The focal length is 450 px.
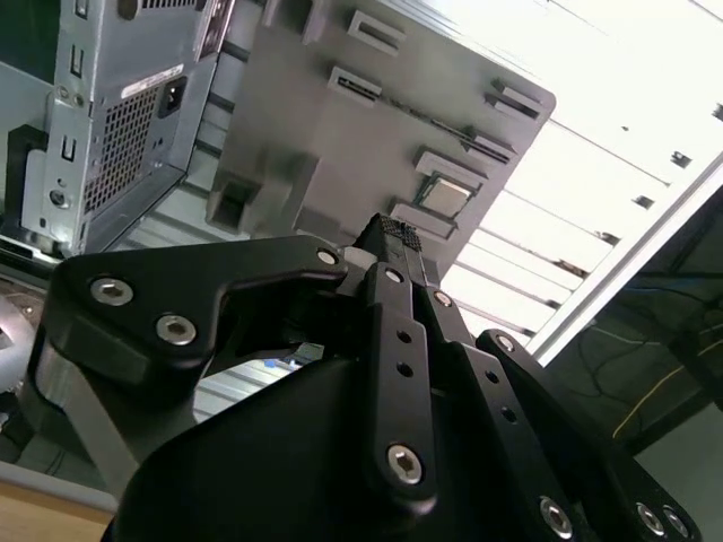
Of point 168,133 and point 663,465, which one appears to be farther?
point 663,465

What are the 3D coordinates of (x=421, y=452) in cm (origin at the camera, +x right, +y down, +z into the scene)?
(1.0, 2.9, 6.9)

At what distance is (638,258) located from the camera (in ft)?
1.307

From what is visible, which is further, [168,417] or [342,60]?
[342,60]

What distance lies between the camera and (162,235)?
408 mm

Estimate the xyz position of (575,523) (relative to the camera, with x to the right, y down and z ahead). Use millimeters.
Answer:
(33, 39, 68)

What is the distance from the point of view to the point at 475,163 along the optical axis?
349mm

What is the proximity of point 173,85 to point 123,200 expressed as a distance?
0.083 m

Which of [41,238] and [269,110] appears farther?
[269,110]

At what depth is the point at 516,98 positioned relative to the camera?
30.4 cm

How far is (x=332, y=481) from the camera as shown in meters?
0.067

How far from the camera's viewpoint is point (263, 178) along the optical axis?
367 millimetres

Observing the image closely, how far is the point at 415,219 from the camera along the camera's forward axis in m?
0.370

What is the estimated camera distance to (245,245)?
0.104 metres

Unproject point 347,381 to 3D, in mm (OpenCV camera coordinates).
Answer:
(-2, 22, 88)

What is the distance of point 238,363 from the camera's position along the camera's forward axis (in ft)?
0.338

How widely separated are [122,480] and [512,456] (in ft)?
0.202

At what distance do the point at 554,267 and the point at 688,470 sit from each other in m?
1.711

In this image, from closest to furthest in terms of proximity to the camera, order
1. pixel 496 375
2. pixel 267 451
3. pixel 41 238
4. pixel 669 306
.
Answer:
pixel 267 451 → pixel 496 375 → pixel 41 238 → pixel 669 306

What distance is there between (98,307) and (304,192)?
271mm

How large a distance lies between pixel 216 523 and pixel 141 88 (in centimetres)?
21.7

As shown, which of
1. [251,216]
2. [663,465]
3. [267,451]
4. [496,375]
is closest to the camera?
[267,451]

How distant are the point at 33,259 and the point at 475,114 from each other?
294 millimetres
